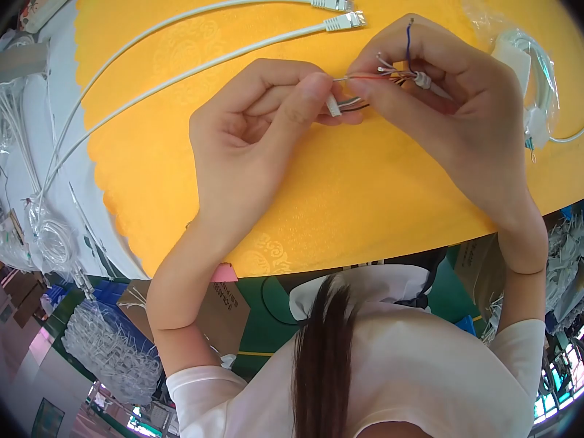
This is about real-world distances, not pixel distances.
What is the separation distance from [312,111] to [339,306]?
0.198 meters

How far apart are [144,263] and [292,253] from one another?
0.653 feet

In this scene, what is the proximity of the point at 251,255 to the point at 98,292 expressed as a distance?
6.916 feet

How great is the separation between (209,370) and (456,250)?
1304 mm

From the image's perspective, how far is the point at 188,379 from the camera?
16.9cm

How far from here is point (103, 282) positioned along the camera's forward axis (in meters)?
1.425

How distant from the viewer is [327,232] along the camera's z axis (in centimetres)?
19.6

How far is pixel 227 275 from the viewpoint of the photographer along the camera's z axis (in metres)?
0.231

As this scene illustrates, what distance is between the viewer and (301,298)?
14.18 inches

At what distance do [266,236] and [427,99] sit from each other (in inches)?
6.60

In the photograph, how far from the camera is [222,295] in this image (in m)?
1.088

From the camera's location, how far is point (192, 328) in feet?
0.785

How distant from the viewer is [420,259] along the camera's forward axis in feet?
1.042

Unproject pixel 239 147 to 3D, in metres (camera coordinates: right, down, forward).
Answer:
(-0.025, -0.035, 0.103)

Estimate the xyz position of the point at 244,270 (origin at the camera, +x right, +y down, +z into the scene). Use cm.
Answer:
(-5.0, 5.5, 22.8)

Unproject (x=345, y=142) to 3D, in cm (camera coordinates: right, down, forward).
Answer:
(4.0, -5.8, 16.0)

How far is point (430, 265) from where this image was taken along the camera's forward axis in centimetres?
32.3
